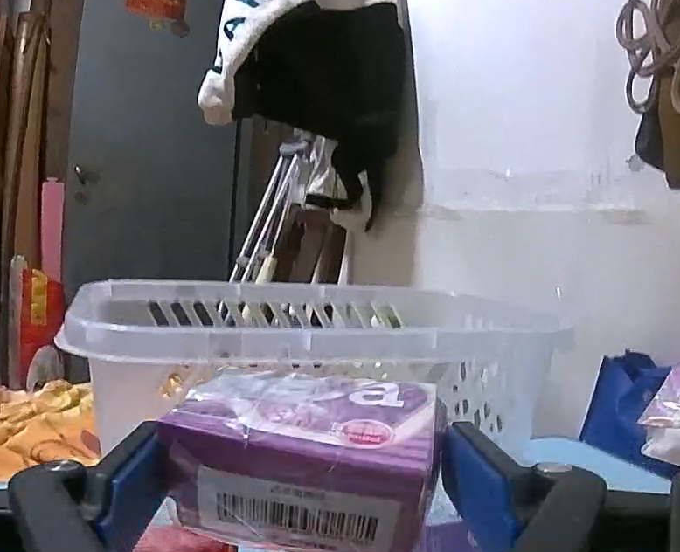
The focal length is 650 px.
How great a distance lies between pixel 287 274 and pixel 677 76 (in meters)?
1.53

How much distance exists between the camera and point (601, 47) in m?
0.98

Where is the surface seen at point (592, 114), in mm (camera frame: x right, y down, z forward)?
(422, -269, 1010)

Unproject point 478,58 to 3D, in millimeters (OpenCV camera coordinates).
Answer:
(294, -457, 1299)

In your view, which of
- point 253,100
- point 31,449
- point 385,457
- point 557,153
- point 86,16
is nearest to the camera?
point 385,457

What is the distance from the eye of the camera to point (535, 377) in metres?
0.36

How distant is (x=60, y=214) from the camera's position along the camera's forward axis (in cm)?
256.2

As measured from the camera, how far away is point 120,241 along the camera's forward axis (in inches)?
105.46

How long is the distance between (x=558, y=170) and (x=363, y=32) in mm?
657

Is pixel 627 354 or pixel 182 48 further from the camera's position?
pixel 182 48

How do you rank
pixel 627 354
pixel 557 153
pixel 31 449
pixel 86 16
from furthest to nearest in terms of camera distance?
pixel 86 16, pixel 557 153, pixel 31 449, pixel 627 354

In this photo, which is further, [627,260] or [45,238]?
[45,238]

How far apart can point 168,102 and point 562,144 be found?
2041 millimetres

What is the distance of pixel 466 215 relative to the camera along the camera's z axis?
1334mm

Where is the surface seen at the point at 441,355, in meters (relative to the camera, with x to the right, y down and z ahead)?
(0.051, 0.040, 0.324)

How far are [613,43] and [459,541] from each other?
3.118 ft

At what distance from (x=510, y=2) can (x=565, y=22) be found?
174 mm

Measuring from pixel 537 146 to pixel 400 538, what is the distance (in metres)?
1.11

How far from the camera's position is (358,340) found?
0.30 meters

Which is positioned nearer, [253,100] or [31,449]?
[31,449]

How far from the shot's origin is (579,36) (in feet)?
3.37

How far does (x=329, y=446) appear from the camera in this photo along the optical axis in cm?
12.7

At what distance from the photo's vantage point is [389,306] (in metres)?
0.51
